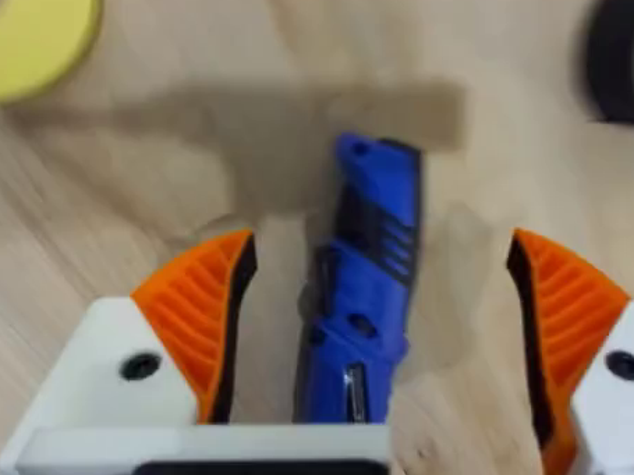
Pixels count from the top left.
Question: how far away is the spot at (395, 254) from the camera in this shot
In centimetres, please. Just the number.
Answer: 24.4

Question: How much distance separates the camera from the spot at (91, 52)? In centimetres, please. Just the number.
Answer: 22.6

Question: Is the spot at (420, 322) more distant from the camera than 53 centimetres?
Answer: No.

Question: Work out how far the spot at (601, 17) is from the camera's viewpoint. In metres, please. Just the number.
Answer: 0.258

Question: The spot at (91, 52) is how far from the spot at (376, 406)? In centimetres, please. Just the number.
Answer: 21.2

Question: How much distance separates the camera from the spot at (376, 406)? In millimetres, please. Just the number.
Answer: 262

